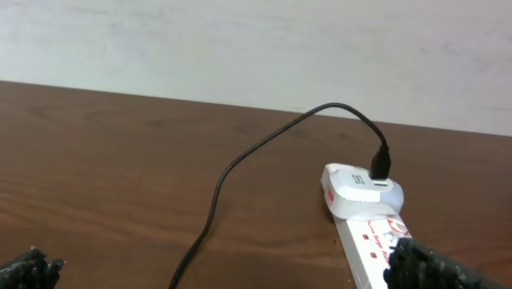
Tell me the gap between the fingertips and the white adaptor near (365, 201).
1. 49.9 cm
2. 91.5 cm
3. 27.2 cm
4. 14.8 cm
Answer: 3.
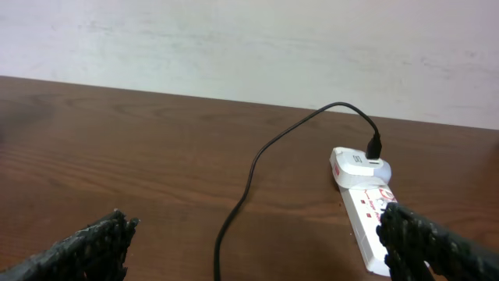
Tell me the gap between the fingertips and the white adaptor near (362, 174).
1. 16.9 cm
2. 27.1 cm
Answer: 2.
